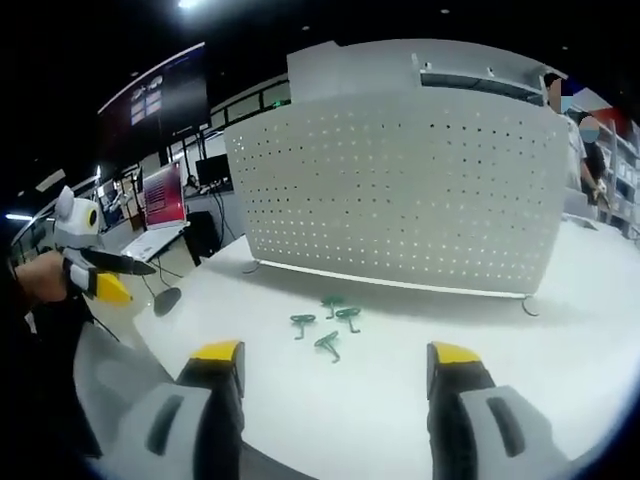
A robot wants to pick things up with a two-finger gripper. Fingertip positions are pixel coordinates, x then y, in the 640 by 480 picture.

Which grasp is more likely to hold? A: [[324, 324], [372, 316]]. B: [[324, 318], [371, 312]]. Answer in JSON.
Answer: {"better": "B", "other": "slips"}

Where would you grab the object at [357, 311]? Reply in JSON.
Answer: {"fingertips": [[323, 320], [371, 309]]}

